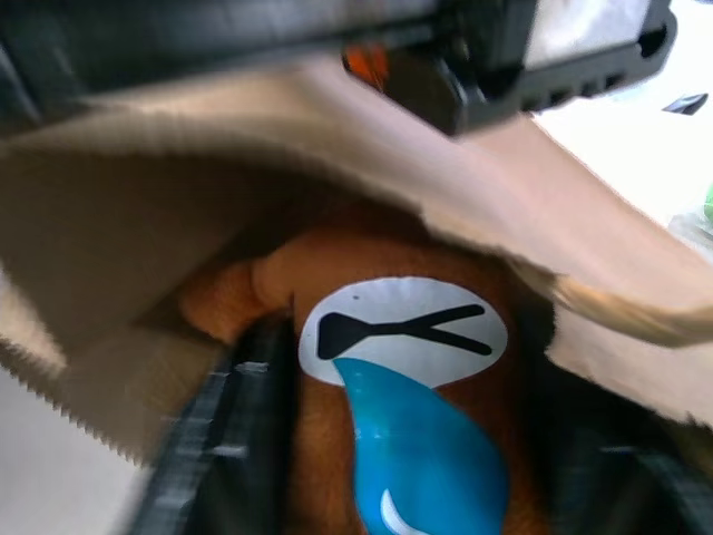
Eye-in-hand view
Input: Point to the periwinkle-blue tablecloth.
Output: not in view
